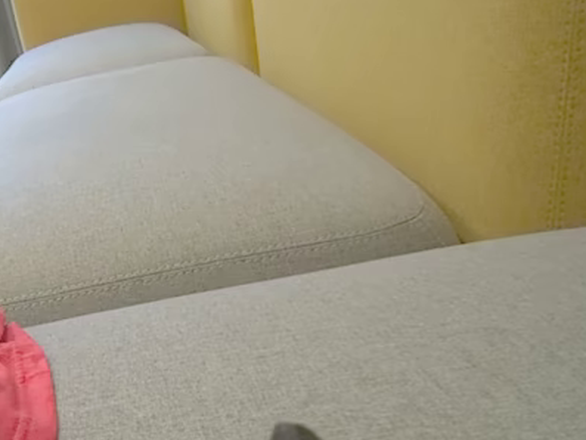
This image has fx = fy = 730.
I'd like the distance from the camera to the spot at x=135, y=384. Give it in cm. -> 31.4 cm.
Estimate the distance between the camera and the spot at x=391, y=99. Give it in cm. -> 83.0 cm.
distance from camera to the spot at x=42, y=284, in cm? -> 57.5 cm.
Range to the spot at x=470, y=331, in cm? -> 35.2 cm.
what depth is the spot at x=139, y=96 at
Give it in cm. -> 116.5 cm.
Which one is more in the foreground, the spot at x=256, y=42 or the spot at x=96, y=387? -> The spot at x=96, y=387.
